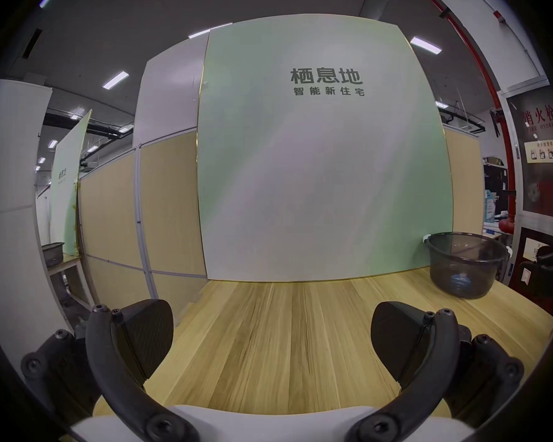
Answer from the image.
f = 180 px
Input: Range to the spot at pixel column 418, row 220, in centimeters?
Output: About 57.5 cm from the camera.
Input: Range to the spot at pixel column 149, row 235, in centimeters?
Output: About 72.9 cm from the camera.
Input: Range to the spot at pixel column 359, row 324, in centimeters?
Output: About 38.7 cm from the camera.
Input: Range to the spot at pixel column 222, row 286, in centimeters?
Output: About 64.8 cm from the camera.
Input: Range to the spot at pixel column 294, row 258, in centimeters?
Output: About 65.2 cm from the camera.
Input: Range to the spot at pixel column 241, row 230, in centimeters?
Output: About 66.3 cm from the camera.
